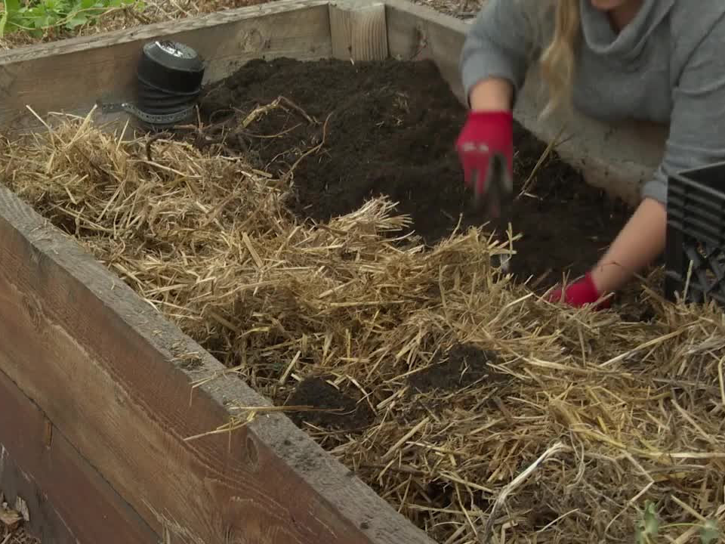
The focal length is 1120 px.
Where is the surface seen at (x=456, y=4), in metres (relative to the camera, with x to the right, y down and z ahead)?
(0.43, -1.23, 5.14)

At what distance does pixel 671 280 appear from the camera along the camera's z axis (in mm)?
2300

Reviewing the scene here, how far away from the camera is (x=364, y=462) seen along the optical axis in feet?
5.78

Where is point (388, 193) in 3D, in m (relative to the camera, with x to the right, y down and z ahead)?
(0.07, -0.21, 2.99)

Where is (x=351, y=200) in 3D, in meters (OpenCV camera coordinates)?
(-0.03, -0.19, 2.96)

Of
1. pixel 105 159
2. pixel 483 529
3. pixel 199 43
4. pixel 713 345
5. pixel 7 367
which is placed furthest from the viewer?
pixel 199 43

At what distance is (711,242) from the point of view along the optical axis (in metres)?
2.14

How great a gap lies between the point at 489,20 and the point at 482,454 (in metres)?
1.66

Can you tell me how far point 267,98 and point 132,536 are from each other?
1751 mm

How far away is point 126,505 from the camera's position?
7.00 feet

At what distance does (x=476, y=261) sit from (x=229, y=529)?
0.80m

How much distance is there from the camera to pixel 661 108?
276 centimetres

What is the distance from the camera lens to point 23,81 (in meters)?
3.44

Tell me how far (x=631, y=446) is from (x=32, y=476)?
1.51 meters

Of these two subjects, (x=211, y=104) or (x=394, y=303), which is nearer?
(x=394, y=303)

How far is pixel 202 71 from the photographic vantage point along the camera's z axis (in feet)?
11.8

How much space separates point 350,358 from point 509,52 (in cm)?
137

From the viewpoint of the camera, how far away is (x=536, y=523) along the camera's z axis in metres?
1.60

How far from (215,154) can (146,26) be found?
27.9 inches

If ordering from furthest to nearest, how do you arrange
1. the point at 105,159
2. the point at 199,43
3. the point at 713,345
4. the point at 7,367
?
the point at 199,43 → the point at 105,159 → the point at 7,367 → the point at 713,345

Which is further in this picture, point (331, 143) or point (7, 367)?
point (331, 143)

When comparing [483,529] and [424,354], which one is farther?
[424,354]

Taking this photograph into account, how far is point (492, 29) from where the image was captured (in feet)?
10.1
